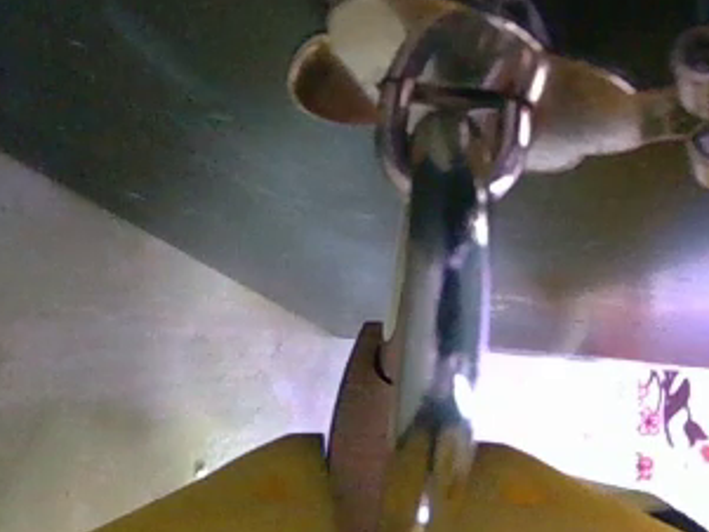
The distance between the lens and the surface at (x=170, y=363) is 0.128 meters.
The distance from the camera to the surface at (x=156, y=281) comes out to 0.123 meters.
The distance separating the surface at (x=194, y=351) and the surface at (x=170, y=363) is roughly 0.005 meters.
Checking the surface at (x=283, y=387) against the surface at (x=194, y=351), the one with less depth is the surface at (x=194, y=351).
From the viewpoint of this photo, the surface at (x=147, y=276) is 0.121 meters away.
